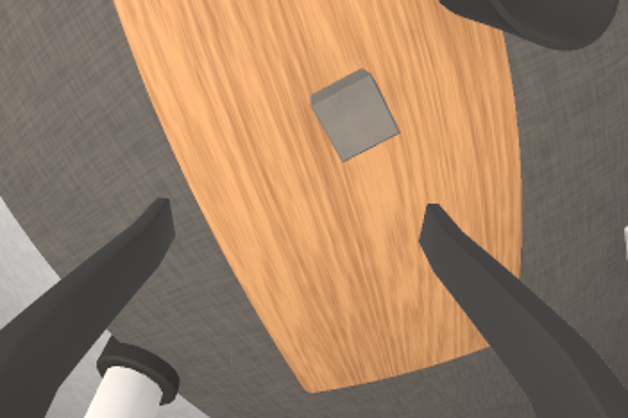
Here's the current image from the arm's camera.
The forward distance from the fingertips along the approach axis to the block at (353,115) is 0.044 m.
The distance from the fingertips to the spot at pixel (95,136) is 0.157 m.
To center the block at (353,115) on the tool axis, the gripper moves 0.026 m to the right and 0.032 m up.
